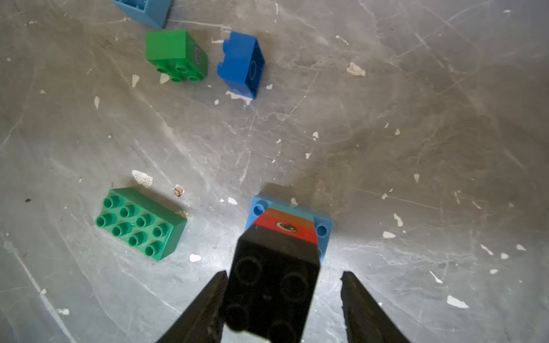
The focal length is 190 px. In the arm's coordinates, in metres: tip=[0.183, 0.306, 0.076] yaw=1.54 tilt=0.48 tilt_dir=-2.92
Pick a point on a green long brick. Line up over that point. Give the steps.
Green long brick: at (134, 218)
Where the gripper would land: (292, 236)
Error right in the image ≈ -0.129 m
Error up in the image ≈ 0.014 m
Image right, in the arm's axes = (cos(yaw), sin(yaw)) = (cos(1.54), sin(1.54)) = (0.031, 1.000)
Image up, in the arm's axes = (-sin(yaw), cos(yaw)) = (-1.000, 0.031)
Move = error right · image right + error up · image up = -0.129 · (0.031, 1.000) + 0.014 · (-1.000, 0.031) = (-0.018, -0.129) m
New position = tip + move = (0.183, 0.306) + (-0.018, -0.129) = (0.165, 0.177) m
Length of the move = √((-0.018)² + (-0.129)²) = 0.130 m
Lined up before the move (within 0.02 m)? 0.130 ≥ 0.02, so no
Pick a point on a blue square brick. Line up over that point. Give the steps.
Blue square brick: at (241, 67)
Where the gripper would land: (292, 236)
Error right in the image ≈ -0.035 m
Error up in the image ≈ 0.121 m
Image right, in the arm's axes = (cos(yaw), sin(yaw)) = (cos(1.54), sin(1.54)) = (0.031, 1.000)
Image up, in the arm's axes = (-sin(yaw), cos(yaw)) = (-1.000, 0.031)
Move = error right · image right + error up · image up = -0.035 · (0.031, 1.000) + 0.121 · (-1.000, 0.031) = (-0.122, -0.031) m
New position = tip + move = (0.183, 0.306) + (-0.122, -0.031) = (0.061, 0.275) m
Length of the move = √((-0.122)² + (-0.031)²) = 0.126 m
Lined up before the move (within 0.02 m)? 0.126 ≥ 0.02, so no
